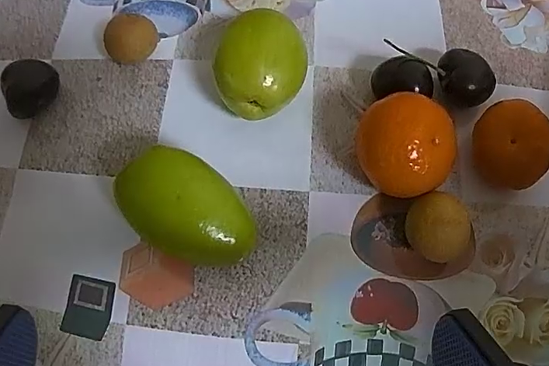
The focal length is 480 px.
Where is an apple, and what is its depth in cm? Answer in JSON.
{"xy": [262, 55], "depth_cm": 18.2}
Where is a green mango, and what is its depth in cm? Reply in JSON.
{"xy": [181, 206], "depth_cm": 16.1}
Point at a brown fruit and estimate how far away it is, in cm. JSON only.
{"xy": [129, 37], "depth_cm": 20.8}
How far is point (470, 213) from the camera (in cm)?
18.3
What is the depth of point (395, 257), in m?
0.180
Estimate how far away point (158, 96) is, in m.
0.217
